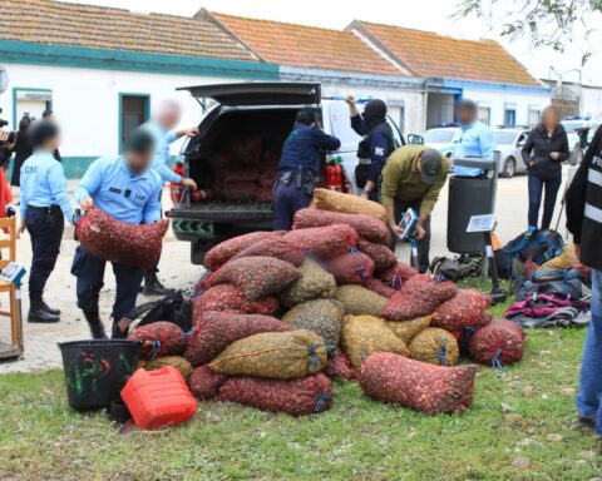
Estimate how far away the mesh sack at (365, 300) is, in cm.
606.2
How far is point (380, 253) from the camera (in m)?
6.641
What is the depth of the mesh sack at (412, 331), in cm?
578.5
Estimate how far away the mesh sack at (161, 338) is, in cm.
523.0
